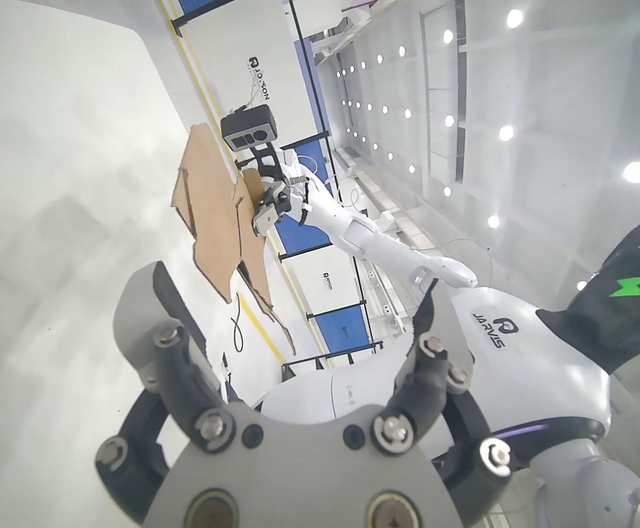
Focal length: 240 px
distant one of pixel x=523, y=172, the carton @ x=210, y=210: pixel x=523, y=172
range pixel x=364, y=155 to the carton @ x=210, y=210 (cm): 783
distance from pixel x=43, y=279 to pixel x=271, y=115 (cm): 30
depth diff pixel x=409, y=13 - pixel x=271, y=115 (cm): 376
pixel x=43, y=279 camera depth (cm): 21
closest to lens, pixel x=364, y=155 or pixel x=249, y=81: pixel x=249, y=81
